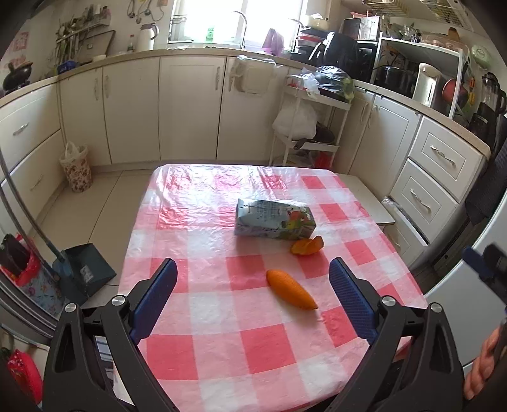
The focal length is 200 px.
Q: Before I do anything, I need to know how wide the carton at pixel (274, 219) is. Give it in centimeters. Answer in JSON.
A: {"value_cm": 6.2}
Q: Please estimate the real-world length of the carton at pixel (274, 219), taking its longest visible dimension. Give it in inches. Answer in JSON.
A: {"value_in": 4.9}
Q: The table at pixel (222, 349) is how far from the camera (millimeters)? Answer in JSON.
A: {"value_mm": 173}
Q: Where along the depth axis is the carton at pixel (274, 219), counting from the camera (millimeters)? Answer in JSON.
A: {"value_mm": 295}
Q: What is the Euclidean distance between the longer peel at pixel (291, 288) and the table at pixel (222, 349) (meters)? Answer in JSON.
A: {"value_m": 0.114}
